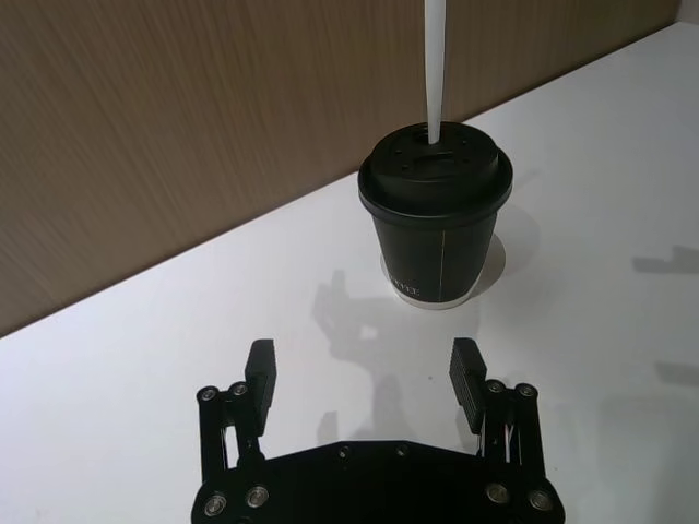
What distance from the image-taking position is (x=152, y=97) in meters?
0.301

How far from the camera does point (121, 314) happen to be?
33.8 cm

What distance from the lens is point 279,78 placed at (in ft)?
1.120

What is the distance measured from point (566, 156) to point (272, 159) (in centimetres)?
27.6

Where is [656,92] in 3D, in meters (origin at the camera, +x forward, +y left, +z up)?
(0.473, -0.343, 0.191)

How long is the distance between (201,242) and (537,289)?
28.3 centimetres

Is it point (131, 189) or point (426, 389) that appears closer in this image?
point (426, 389)

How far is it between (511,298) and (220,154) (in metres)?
0.253

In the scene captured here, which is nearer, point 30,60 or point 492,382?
point 492,382

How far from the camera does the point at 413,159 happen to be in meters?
0.246

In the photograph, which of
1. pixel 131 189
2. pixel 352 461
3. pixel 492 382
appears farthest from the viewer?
pixel 131 189

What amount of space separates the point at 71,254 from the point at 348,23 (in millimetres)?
287

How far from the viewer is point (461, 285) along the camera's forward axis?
11.57 inches

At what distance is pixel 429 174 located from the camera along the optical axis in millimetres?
234

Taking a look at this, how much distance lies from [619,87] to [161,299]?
1.763ft

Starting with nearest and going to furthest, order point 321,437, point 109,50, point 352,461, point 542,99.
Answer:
point 352,461 → point 321,437 → point 109,50 → point 542,99

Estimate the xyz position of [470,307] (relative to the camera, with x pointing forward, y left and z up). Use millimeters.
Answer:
(299, -85, -30)

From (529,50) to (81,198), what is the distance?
0.466 m

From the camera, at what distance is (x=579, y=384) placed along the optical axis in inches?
9.83

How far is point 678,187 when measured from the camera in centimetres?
35.7

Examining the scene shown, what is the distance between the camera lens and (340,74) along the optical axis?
36.8 centimetres

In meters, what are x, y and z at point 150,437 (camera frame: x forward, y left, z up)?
(0.262, 0.122, -0.106)

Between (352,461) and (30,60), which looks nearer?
(352,461)
